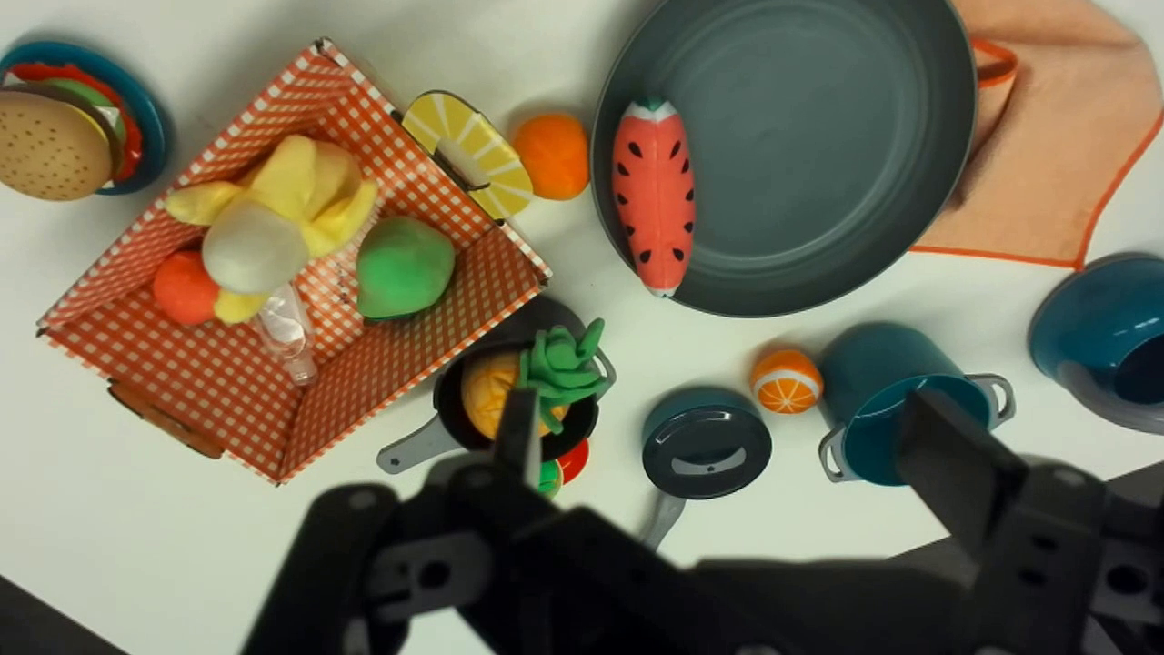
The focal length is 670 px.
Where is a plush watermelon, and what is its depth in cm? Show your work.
Location: (657, 195)
Endpoints: (649, 105), (659, 294)
Size in pixels = √((659 − 649)² + (294 − 105)²) = 189 px
Real size ≈ 12.6 cm
Distance = focal length × real size ÷ size in pixels = 670 × 12.6 ÷ 189 = 44.7 cm
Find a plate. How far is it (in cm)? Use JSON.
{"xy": [809, 119], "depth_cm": 45.7}
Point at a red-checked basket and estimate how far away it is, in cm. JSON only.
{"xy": [401, 354], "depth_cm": 46.7}
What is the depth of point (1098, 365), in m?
0.52
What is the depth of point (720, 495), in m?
0.62
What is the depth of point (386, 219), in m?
0.45
